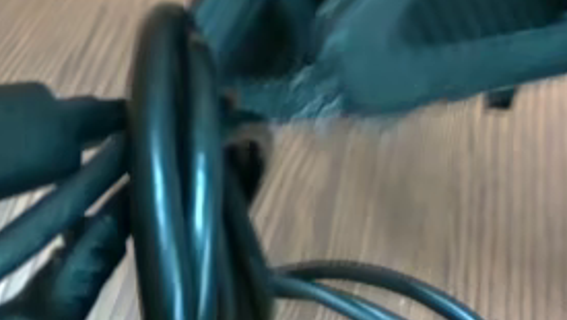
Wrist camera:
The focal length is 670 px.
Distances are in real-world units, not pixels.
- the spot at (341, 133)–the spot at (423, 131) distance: 7 cm.
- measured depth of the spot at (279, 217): 44 cm.
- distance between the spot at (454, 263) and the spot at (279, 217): 12 cm.
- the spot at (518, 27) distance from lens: 14 cm.
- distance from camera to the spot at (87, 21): 46 cm.
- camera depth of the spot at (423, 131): 51 cm.
